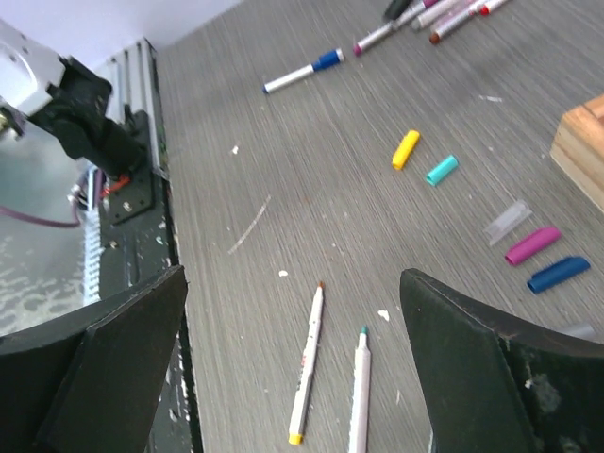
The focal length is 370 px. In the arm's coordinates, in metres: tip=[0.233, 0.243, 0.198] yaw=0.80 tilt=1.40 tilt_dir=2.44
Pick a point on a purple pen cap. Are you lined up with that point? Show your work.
Purple pen cap: pixel (542, 238)
Where the gripper would land if it went straight down: (368, 356)
Gap right in the picture ≈ 0.145 m
Gap up in the picture ≈ 0.077 m
Picture right, in the arm's axes = (cos(yaw), sin(yaw)) = (cos(0.80), sin(0.80)) = (0.697, 0.717)
Picture up, in the arm's axes = (-sin(yaw), cos(yaw)) = (-0.717, 0.697)
Move = gap right × picture right + gap up × picture up = 0.145 × (0.697, 0.717) + 0.077 × (-0.717, 0.697) = (0.046, 0.158) m
New position = tip + move = (0.233, 0.243) + (0.046, 0.158) = (0.279, 0.401) m
Length of the move = √(0.046² + 0.158²) = 0.165 m
Lined up (within 0.02 m)? 0.165 ≥ 0.02, so no
